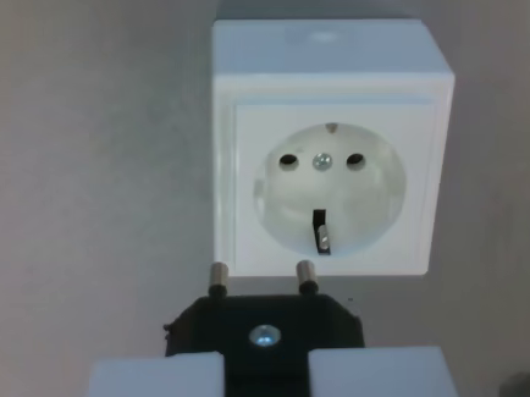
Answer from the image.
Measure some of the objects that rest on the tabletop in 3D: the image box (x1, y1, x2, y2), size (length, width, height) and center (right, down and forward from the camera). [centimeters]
1. white power socket: [212, 20, 454, 276], [6.0, 6.0, 5.3], [1.6, -1.8, 21.5] cm

